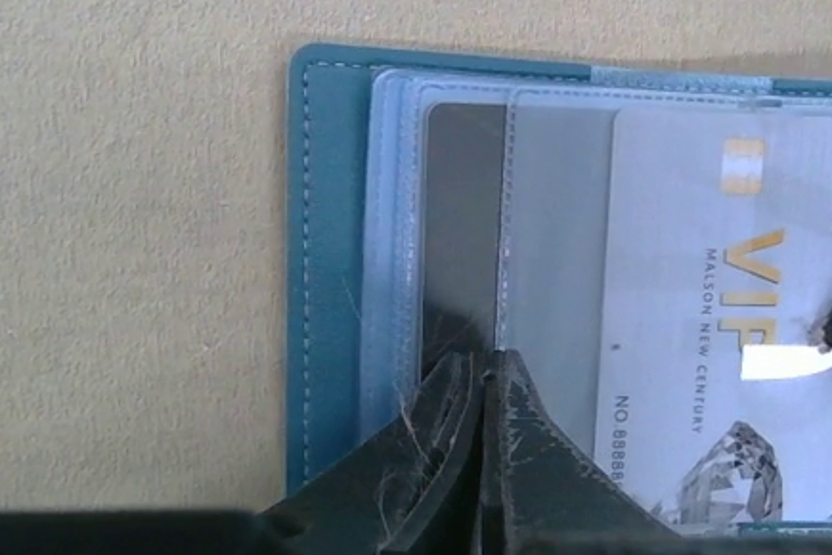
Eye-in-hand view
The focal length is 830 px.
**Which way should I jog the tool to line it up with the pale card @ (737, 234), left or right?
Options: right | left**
right

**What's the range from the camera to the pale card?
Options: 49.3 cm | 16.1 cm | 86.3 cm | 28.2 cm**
16.1 cm

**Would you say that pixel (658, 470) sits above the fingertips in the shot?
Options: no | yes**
no

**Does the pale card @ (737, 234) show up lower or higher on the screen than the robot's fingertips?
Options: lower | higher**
higher

